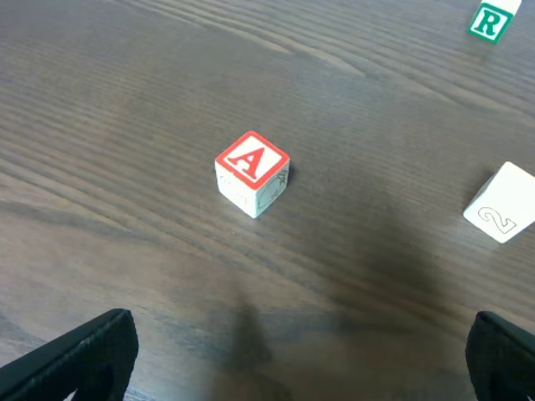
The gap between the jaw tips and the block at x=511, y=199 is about 16 cm.
